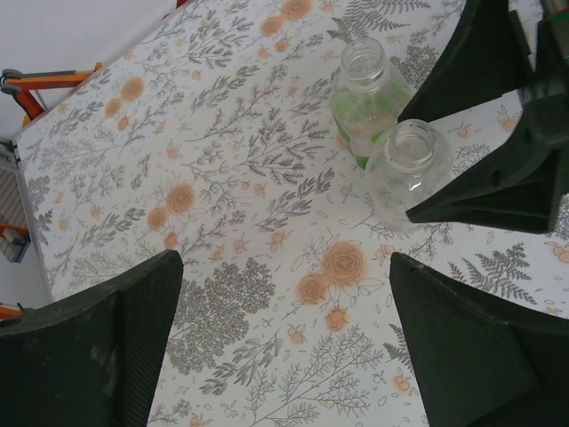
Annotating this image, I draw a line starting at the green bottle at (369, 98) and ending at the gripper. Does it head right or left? left
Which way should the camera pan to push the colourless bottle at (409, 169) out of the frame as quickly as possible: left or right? left
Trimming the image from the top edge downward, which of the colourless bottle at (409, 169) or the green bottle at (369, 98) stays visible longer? the colourless bottle
